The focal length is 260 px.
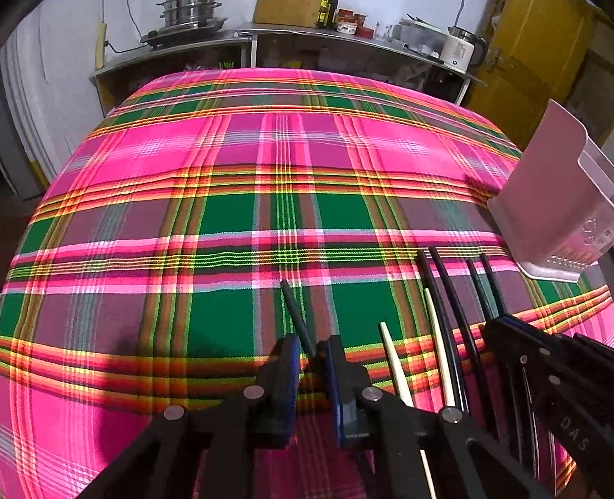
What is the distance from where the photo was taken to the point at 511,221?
194 mm

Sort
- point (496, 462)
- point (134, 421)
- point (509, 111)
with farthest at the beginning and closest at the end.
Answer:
point (509, 111), point (134, 421), point (496, 462)

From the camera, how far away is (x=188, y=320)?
12.4 centimetres

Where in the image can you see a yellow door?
[539, 51]

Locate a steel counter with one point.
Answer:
[276, 29]

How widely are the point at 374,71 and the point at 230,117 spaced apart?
139.7cm

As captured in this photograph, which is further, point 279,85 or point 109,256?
point 279,85

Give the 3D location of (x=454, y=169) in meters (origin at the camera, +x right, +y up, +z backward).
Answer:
(0.162, 0.093, -0.247)

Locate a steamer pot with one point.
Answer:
(191, 7)

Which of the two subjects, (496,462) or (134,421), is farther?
(134,421)

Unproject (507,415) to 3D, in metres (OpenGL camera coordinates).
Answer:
(0.129, -0.103, -0.103)

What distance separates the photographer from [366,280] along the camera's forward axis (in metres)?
0.15

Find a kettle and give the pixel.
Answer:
(461, 49)

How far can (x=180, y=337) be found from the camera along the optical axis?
11.8cm

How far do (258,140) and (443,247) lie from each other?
0.18 metres

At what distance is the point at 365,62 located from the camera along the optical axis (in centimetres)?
117.3

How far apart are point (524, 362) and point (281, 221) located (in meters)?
0.18

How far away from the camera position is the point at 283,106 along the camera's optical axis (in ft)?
0.91

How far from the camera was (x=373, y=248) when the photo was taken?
0.546 ft

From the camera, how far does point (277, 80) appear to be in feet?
1.15

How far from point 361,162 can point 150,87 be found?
16.03 inches

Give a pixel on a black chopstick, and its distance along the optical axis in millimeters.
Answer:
[295, 313], 134 millimeters
